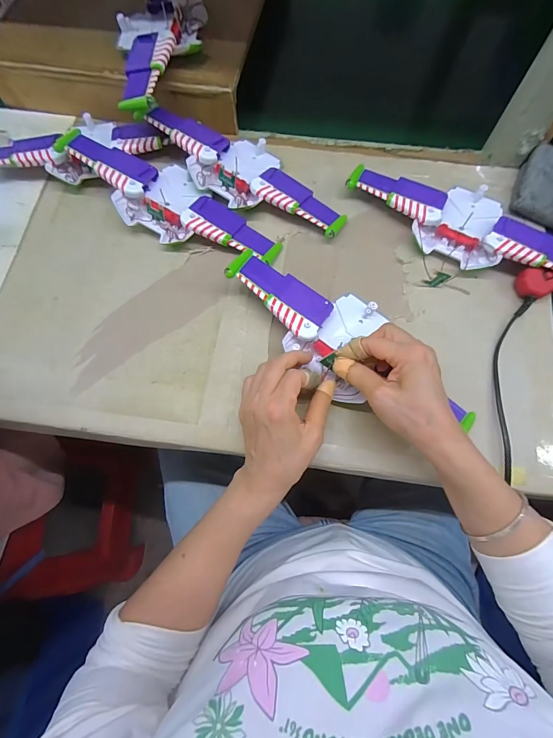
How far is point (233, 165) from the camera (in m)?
0.415
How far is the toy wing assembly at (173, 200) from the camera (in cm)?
42.6
